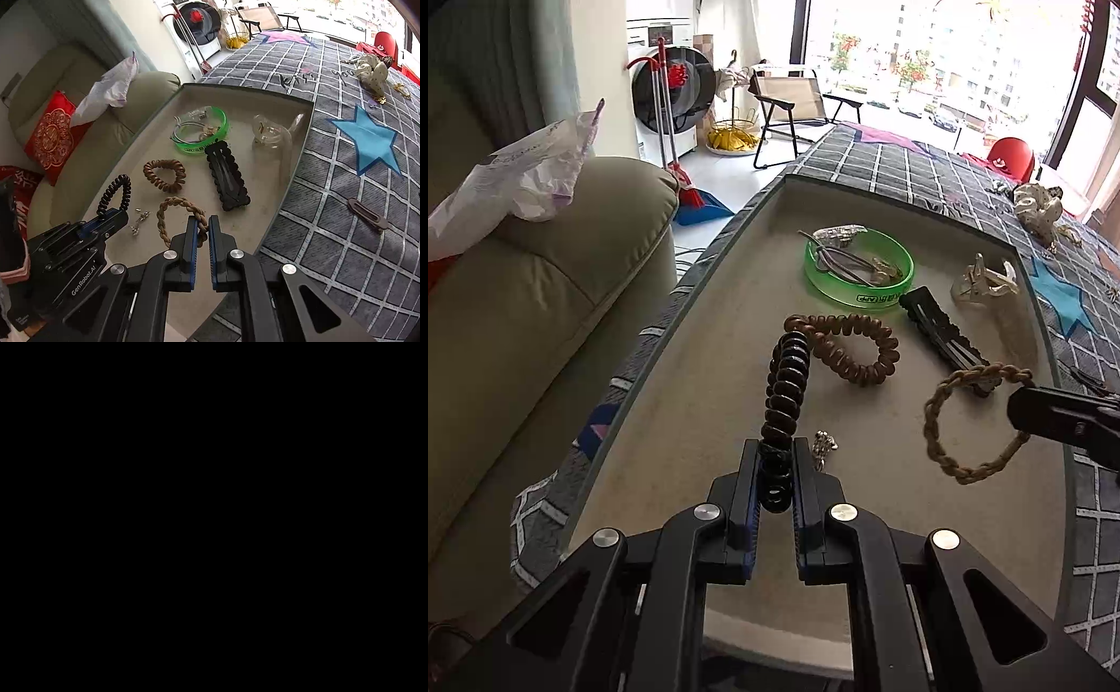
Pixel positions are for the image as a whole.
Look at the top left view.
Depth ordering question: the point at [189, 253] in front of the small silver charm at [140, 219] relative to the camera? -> yes
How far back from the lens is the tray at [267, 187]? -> roughly 165mm
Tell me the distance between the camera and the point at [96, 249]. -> roughly 109mm
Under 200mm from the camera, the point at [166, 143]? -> no
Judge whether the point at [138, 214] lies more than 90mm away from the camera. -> yes
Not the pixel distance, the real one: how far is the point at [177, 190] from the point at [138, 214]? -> roughly 60mm
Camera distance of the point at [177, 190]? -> roughly 191mm
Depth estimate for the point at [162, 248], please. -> roughly 164mm
